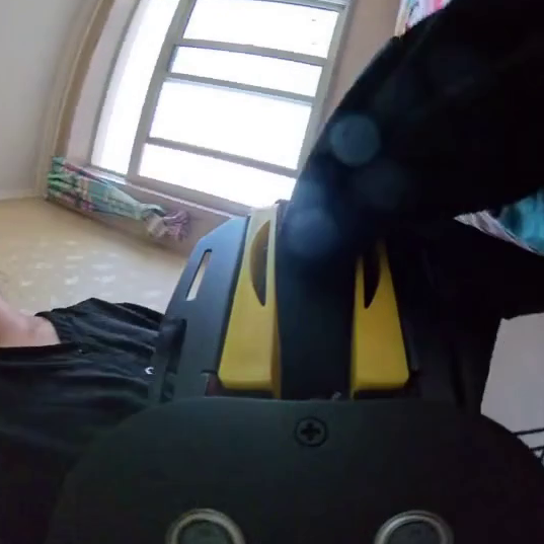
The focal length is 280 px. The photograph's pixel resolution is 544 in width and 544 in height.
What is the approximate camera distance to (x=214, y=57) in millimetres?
1998

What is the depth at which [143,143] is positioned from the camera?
237.5cm

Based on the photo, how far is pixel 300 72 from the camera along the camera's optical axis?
1.901m

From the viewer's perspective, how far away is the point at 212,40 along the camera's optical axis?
6.420 feet

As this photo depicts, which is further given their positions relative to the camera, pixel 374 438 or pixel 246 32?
pixel 246 32

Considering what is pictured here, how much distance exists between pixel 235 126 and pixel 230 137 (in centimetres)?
10.4

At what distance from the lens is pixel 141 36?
2077mm

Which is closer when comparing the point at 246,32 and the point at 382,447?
the point at 382,447

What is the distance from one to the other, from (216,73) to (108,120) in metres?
1.299

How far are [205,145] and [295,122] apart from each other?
817 mm

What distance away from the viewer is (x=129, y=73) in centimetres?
222.6

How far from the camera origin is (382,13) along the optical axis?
1361mm

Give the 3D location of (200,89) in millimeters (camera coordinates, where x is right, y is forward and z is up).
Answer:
(-688, 2118, 1560)

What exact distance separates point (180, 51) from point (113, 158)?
49.68 inches

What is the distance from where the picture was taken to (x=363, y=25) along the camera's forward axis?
4.751 feet

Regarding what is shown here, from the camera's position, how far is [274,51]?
1873 mm

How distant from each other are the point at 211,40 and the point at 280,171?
141.9 cm

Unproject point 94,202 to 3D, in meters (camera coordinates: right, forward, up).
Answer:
(-1.609, 2.242, 0.546)

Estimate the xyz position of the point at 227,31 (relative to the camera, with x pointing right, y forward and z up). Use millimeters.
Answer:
(-477, 1910, 2083)

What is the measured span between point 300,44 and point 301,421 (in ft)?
8.530
